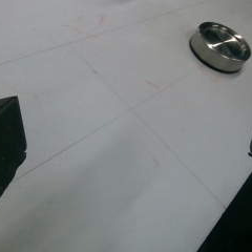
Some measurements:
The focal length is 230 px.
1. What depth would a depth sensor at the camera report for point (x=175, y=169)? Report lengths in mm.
174
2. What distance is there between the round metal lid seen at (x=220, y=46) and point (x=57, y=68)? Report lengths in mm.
189
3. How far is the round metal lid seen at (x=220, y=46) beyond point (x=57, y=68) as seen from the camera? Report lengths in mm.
70
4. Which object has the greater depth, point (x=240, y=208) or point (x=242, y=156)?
point (x=242, y=156)
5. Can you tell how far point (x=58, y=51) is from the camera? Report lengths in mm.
208
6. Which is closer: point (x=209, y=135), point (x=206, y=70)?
point (x=209, y=135)
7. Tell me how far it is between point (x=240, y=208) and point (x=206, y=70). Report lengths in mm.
152
